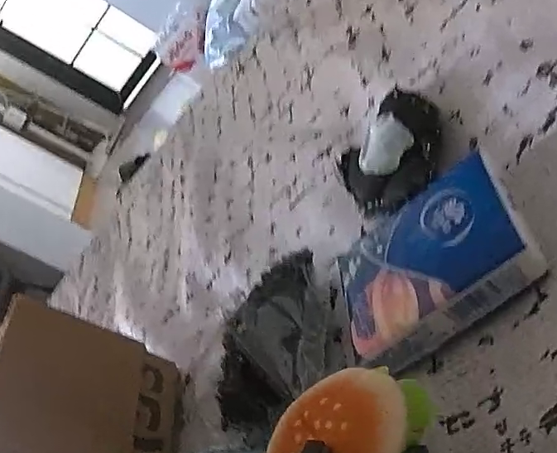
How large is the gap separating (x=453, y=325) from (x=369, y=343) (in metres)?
0.03

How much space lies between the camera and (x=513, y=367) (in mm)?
167

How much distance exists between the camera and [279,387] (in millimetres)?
228

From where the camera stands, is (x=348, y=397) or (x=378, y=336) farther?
(x=378, y=336)

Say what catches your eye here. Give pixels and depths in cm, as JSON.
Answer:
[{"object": "plush hamburger", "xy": [343, 438], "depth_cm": 13.1}]

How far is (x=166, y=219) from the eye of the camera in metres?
0.51

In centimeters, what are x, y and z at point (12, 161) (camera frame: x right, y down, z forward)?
(-133.4, -35.1, 288.4)

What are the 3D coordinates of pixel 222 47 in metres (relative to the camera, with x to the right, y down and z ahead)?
(-0.167, -0.507, 1.697)

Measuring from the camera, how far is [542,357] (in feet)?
0.52

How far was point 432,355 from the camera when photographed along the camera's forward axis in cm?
19.9

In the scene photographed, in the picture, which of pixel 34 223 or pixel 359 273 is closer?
pixel 359 273

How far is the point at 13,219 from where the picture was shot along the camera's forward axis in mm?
1906

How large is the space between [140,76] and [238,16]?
1987mm

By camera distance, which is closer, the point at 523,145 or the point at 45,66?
the point at 523,145

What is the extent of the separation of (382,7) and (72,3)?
10.246 ft

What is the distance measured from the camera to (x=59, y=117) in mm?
3289

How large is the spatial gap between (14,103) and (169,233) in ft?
10.09

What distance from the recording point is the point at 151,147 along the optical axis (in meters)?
2.59
